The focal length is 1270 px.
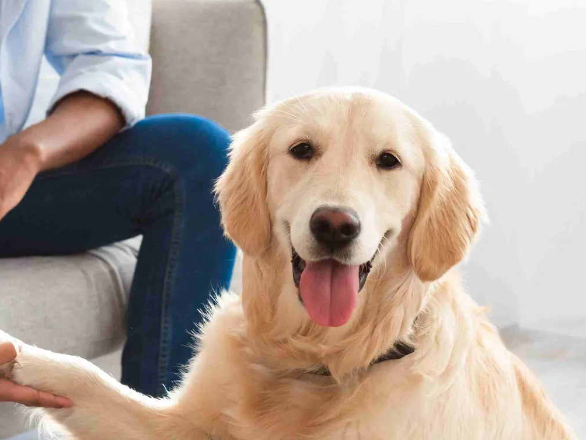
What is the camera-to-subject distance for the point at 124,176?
219 centimetres

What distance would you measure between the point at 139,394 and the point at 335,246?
361 mm

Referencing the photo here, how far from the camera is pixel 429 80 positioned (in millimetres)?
3905

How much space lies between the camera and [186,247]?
2.16 meters

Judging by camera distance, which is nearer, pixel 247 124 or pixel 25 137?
pixel 25 137

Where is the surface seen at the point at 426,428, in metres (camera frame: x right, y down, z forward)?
(0.16, 0.25, 1.57)

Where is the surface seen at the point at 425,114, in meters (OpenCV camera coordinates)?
(0.40, -0.32, 3.92)

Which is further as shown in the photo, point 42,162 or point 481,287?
point 481,287

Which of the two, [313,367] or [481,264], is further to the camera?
[481,264]

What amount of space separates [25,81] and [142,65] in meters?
0.22

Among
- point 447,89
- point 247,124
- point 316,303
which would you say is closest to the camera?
point 316,303

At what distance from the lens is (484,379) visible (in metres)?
1.67

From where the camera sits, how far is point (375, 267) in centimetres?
162

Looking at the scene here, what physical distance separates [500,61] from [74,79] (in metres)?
1.87

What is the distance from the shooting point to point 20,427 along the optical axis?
2116 mm

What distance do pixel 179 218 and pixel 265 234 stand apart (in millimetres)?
521

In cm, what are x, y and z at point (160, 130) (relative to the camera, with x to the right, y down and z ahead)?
(-23, -16, 222)

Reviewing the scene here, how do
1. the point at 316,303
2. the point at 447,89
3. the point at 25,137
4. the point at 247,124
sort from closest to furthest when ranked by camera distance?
1. the point at 316,303
2. the point at 25,137
3. the point at 247,124
4. the point at 447,89

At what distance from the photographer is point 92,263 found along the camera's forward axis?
88.4 inches

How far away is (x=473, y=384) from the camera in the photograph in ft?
5.41

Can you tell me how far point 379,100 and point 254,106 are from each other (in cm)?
106

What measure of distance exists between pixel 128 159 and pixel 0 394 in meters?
0.76

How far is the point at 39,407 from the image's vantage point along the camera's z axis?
63.1 inches
